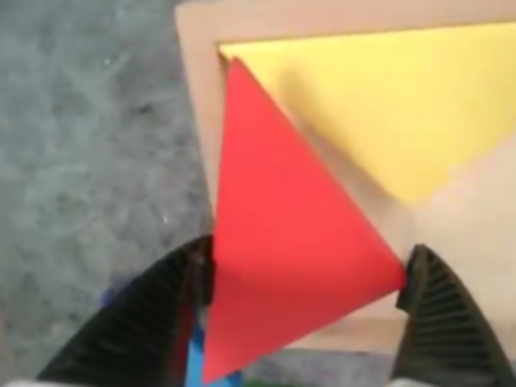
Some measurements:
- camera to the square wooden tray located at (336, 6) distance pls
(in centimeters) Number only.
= 10.6
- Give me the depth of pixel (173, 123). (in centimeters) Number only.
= 13.7
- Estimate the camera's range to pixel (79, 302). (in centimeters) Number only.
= 18.4
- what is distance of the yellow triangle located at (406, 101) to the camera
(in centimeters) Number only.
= 11.6
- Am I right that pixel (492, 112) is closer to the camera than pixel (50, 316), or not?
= Yes.
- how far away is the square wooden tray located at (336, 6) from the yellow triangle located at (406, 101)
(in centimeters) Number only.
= 3.0
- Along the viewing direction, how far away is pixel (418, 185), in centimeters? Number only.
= 12.8
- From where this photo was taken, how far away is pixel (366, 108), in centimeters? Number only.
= 11.8
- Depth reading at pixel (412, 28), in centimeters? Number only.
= 10.7
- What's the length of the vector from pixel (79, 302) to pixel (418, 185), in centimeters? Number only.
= 13.8
